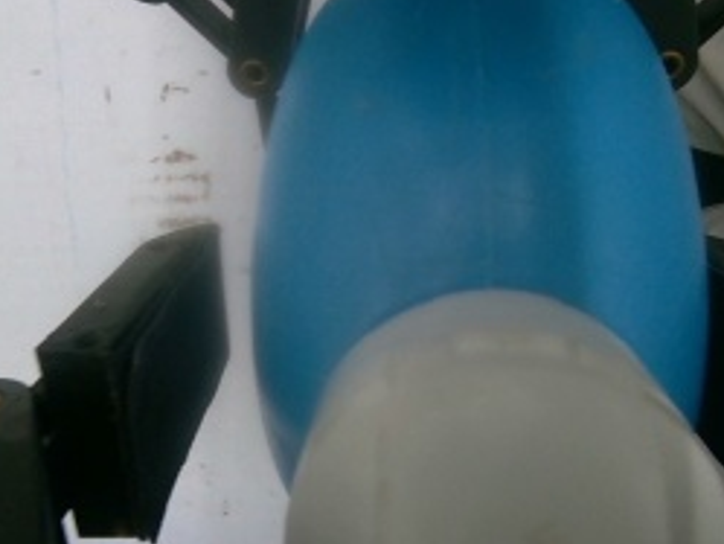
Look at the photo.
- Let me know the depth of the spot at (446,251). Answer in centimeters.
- From the lens, the spot at (446,251) is about 7.2 centimeters away.
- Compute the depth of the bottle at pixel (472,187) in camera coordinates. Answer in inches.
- Along the camera's viewing axis, the bottle at pixel (472,187) is 2.8 inches out.
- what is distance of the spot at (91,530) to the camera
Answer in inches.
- The distance from the camera to the spot at (91,530) is 3.1 inches.
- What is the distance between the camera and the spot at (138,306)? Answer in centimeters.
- The z-distance from the camera to the spot at (138,306) is 8.0 centimeters.
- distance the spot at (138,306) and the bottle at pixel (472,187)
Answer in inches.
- The straight-line distance between the spot at (138,306) and the bottle at pixel (472,187) is 1.7 inches.
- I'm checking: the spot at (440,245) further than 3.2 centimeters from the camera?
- yes
